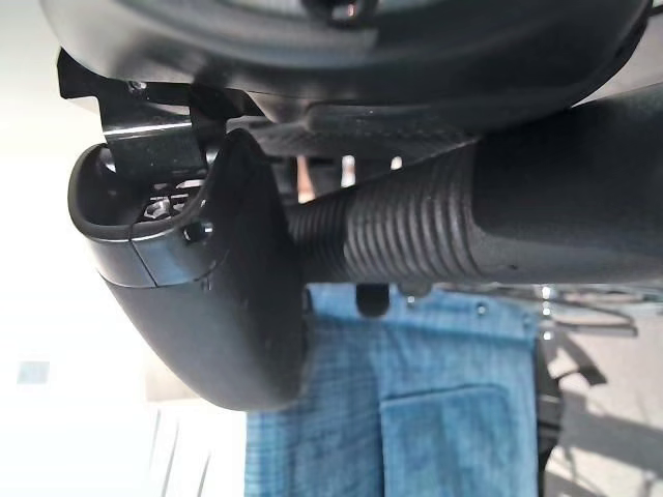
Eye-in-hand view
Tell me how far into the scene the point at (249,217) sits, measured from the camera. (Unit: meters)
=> Roughly 0.063 meters.
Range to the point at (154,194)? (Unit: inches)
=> I'd estimate 2.4 inches.
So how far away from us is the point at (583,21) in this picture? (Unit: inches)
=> Roughly 1.9 inches from the viewpoint.
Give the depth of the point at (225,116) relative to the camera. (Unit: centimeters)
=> About 6.2 centimeters.
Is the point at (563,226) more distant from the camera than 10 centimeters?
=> no
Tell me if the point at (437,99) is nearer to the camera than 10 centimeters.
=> yes
